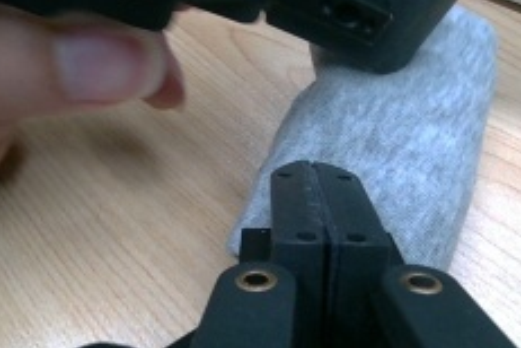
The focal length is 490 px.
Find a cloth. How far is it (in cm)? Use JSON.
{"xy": [402, 154], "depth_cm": 9.9}
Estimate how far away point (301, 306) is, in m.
0.076
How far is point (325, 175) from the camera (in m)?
0.093
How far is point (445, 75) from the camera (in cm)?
11.5
